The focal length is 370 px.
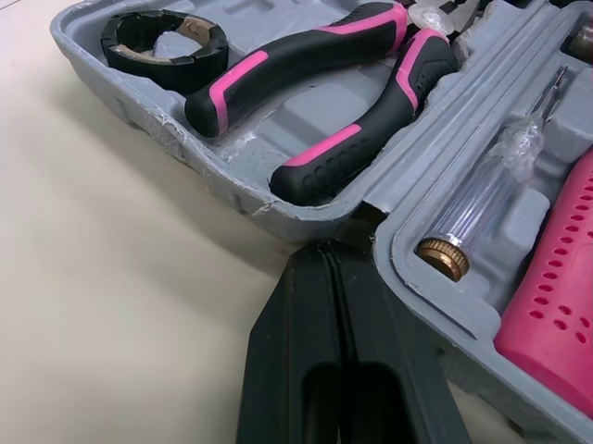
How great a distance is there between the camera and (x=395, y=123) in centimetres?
11.7

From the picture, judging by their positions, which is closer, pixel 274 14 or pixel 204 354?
pixel 204 354

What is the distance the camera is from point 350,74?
138mm

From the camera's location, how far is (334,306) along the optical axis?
2.72 inches

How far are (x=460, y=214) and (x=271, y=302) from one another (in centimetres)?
6.0

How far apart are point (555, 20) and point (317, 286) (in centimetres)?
17.7

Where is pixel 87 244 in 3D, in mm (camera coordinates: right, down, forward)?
(-62, 6, 106)

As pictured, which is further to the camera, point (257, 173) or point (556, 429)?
point (257, 173)

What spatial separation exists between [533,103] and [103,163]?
0.153m

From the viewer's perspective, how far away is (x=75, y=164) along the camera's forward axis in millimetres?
120

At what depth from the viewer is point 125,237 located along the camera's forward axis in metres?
0.108

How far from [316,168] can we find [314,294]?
39 millimetres

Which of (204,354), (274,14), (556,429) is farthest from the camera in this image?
(274,14)

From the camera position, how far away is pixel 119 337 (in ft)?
0.306

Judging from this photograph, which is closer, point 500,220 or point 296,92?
point 500,220

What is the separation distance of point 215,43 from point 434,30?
0.084 meters

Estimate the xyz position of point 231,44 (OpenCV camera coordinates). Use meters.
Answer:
(-0.026, -0.069, 0.139)

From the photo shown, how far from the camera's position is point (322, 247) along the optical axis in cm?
9.0

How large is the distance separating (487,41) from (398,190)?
10.0cm

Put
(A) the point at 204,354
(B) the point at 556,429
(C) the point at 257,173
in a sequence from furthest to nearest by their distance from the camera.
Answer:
(C) the point at 257,173
(A) the point at 204,354
(B) the point at 556,429

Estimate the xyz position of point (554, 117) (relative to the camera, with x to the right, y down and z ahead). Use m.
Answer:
(0.090, -0.038, 0.127)

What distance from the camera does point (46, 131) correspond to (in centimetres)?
12.7

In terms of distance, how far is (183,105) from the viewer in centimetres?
11.2
